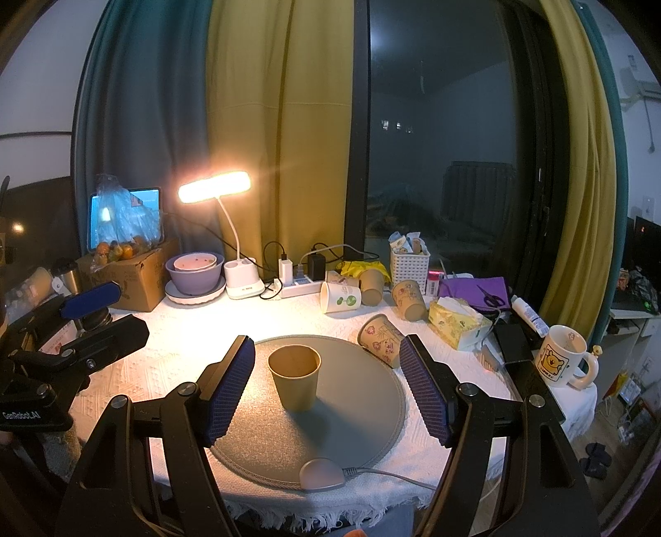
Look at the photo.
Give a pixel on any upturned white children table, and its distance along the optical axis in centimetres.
I'd need a view that shows the upturned white children table, and this one doesn't.

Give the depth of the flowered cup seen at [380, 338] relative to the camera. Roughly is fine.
41 centimeters

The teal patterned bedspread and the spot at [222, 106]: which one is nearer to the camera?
I can't tell, because I don't see any teal patterned bedspread.

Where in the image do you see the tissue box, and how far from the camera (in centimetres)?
[454, 322], 44 centimeters

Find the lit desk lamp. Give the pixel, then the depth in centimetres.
[215, 188], 47 centimeters

